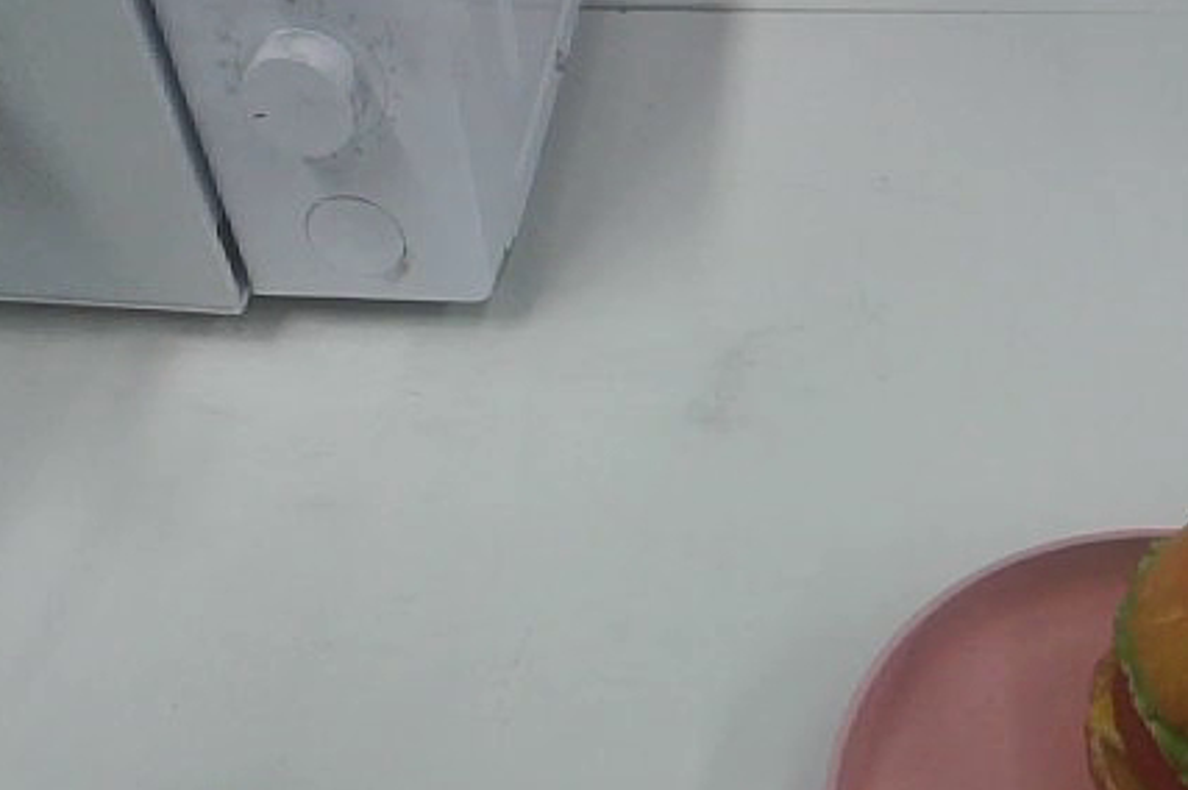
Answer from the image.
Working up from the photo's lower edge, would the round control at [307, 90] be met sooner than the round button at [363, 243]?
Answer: no
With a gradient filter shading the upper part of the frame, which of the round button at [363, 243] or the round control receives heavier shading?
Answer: the round control
